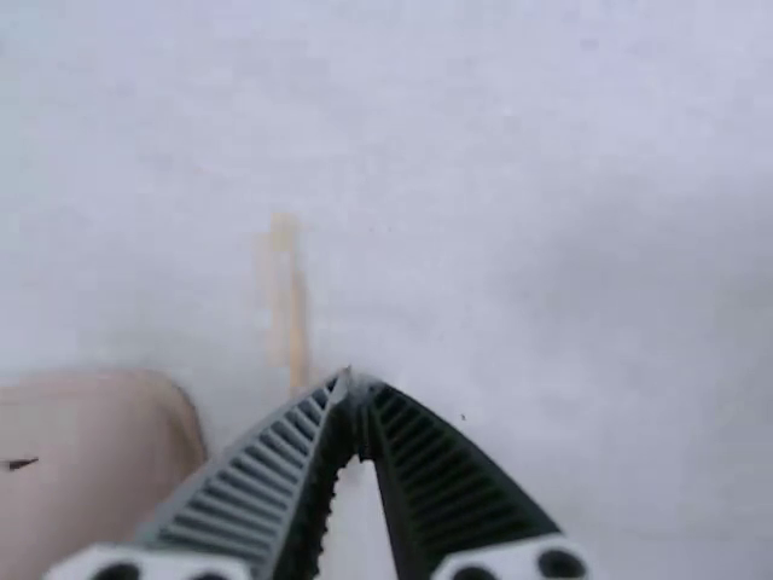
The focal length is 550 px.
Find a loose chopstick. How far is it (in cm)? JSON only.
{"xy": [288, 303], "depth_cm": 17.2}
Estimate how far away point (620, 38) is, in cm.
13.8
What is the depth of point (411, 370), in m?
0.181
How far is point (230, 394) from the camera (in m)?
0.186
